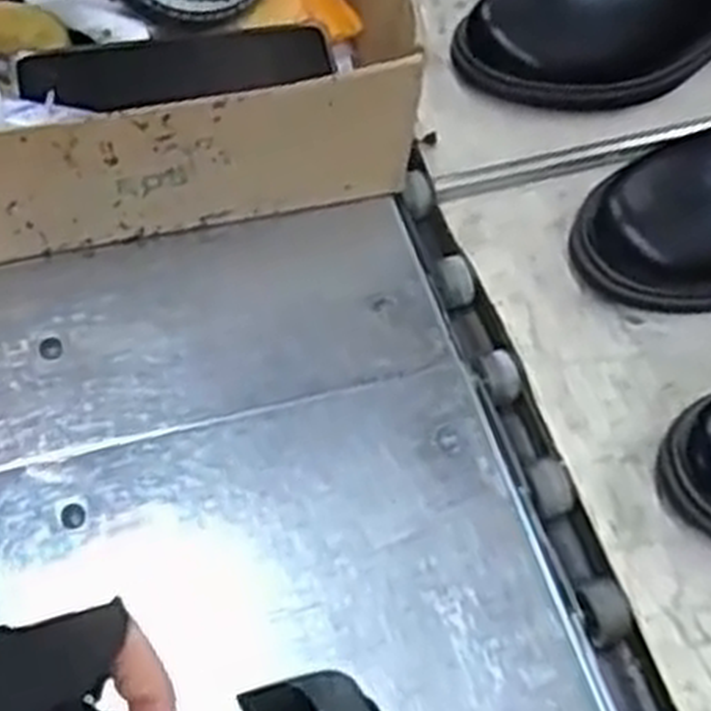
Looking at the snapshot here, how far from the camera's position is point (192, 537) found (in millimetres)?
522

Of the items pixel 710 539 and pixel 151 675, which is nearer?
pixel 151 675

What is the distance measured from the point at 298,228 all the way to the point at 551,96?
181 mm

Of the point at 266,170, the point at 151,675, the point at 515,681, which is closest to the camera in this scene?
the point at 151,675

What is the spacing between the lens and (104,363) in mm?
554

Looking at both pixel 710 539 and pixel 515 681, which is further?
pixel 710 539

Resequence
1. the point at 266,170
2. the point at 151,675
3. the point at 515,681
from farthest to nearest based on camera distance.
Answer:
the point at 266,170 → the point at 515,681 → the point at 151,675

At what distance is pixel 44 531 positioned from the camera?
515 millimetres

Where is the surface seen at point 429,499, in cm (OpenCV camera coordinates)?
(3.1, 6.1, 53.6)

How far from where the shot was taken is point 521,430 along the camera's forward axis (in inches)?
23.76

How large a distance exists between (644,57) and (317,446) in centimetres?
30.9

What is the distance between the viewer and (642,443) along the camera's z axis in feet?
1.938

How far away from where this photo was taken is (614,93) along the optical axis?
0.681 meters

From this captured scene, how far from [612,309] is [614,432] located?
0.225 ft

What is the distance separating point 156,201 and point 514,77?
8.99 inches

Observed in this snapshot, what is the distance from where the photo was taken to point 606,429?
1.943 feet

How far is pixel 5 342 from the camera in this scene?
1.800ft

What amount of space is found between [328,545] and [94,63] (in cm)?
25.7

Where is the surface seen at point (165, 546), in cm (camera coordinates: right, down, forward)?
(-8.3, 8.1, 52.0)

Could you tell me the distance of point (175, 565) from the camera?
517mm

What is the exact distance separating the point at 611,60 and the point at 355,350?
24.7 cm

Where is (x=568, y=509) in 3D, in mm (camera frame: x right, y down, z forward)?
(97, 69, 580)
